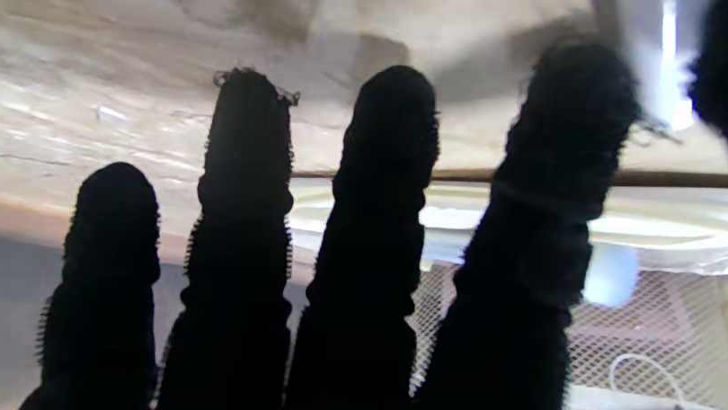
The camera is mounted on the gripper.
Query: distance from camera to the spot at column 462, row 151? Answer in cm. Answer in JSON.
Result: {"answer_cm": 15.3}
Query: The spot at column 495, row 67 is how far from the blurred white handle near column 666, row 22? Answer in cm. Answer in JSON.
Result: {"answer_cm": 2.8}
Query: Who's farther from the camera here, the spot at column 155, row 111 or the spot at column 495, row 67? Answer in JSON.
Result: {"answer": "spot at column 155, row 111"}
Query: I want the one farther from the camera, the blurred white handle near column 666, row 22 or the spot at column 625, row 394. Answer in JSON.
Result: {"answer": "spot at column 625, row 394"}
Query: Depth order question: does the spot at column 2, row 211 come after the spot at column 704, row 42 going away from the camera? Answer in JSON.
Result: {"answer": true}
